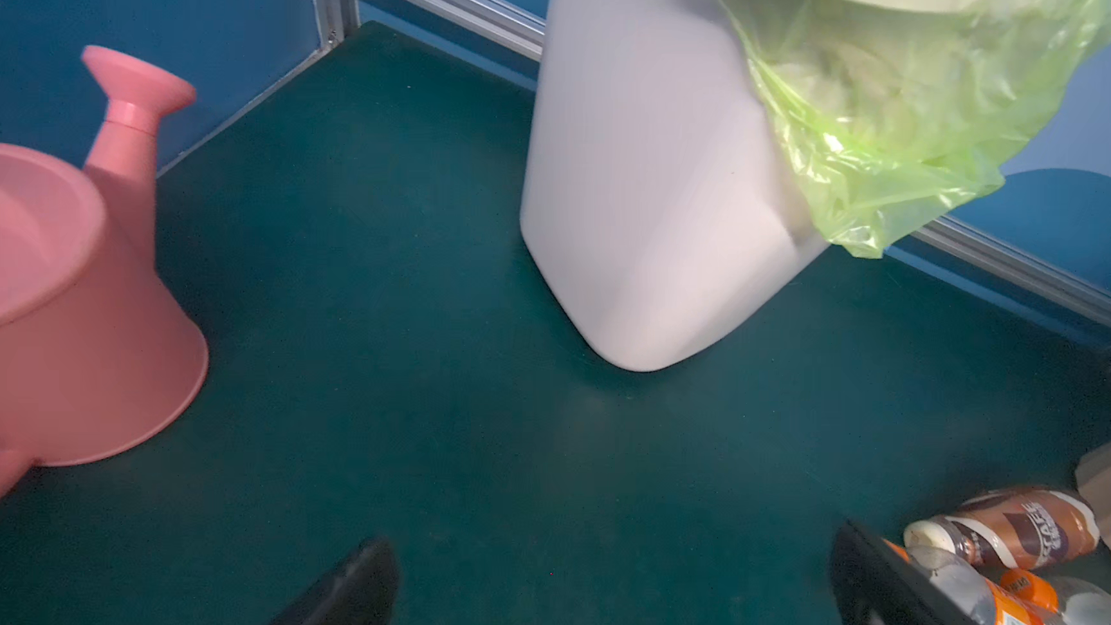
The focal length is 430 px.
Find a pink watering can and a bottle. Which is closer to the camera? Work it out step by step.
Pink watering can: at (102, 351), depth ≈ 18.8 cm
Bottle: at (1028, 528), depth ≈ 34.6 cm
Depths: 18.8 < 34.6
Answer: pink watering can
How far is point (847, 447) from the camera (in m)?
0.397
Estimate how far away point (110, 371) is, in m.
0.196
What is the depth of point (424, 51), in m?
0.497
